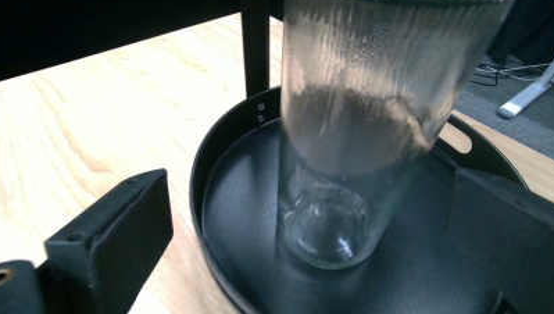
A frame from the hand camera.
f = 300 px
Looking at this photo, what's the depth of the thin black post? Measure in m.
0.266 metres
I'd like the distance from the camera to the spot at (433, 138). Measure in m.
0.140 metres
